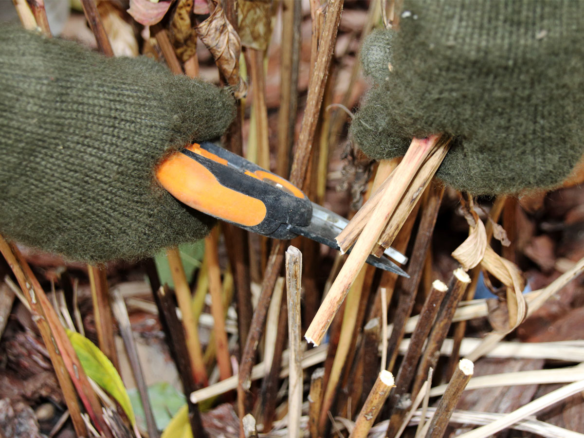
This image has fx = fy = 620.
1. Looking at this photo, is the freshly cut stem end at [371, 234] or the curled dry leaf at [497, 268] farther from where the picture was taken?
The curled dry leaf, by depth.
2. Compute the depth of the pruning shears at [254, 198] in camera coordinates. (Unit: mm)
Somewhere near 309 millimetres.
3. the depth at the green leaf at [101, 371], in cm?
It's roughly 38.6 centimetres from the lens.
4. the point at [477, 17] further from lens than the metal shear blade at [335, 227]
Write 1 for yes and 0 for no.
0
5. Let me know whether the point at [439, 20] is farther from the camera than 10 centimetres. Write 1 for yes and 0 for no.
1
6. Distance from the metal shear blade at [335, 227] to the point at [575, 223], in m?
0.287 metres
